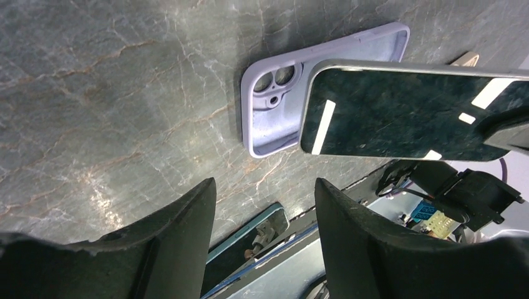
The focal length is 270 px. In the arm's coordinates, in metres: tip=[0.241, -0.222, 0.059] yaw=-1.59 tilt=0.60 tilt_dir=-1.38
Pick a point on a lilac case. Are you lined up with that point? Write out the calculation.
Lilac case: pixel (272, 106)
Where the gripper would land if it went straight down: (221, 132)
Offset right in the picture: about 0.039 m
Offset up in the picture: about 0.009 m
Picture right, in the arm's axes = (cos(yaw), sin(yaw)) = (cos(-1.59), sin(-1.59)) = (-0.019, -1.000)
Picture up, in the arm's axes = (-sin(yaw), cos(yaw)) = (1.000, -0.019)
Move = offset right * picture right + offset up * picture up = 0.039 * (-0.019, -1.000) + 0.009 * (1.000, -0.019) = (0.008, -0.039) m
Target = tip + move = (0.241, -0.222) + (0.008, -0.039) = (0.249, -0.261) m
Distance to move = sqrt(0.008^2 + (-0.039)^2) = 0.040 m
Lined up (within 0.02 m)? 0.040 >= 0.02, so no
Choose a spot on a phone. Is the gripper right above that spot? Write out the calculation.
Phone: pixel (395, 110)
Where the gripper would land if it went straight down: (221, 132)
Offset right in the picture: about 0.084 m
Offset up in the picture: about 0.025 m
Picture right, in the arm's axes = (cos(yaw), sin(yaw)) = (cos(-1.59), sin(-1.59)) = (-0.019, -1.000)
Picture up, in the arm's axes = (-sin(yaw), cos(yaw)) = (1.000, -0.019)
Move = offset right * picture right + offset up * picture up = 0.084 * (-0.019, -1.000) + 0.025 * (1.000, -0.019) = (0.023, -0.084) m
Target = tip + move = (0.241, -0.222) + (0.023, -0.084) = (0.264, -0.306) m
Distance to move = sqrt(0.023^2 + (-0.084)^2) = 0.087 m
Lined up (within 0.02 m)? 0.087 >= 0.02, so no
